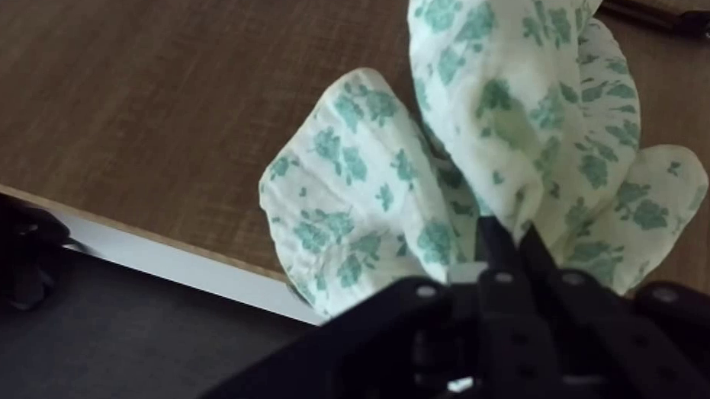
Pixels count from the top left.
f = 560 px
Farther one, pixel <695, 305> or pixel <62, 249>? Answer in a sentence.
Comparing pixel <695, 305> with pixel <62, 249>, the object at greater depth is pixel <62, 249>.
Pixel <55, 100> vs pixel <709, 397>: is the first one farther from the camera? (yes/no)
yes
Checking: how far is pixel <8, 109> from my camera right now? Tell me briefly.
The distance between the lens and pixel <8, 109> is 27.4 cm.
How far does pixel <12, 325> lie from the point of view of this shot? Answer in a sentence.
As far as I can tell, pixel <12, 325> is 67.8 cm from the camera.
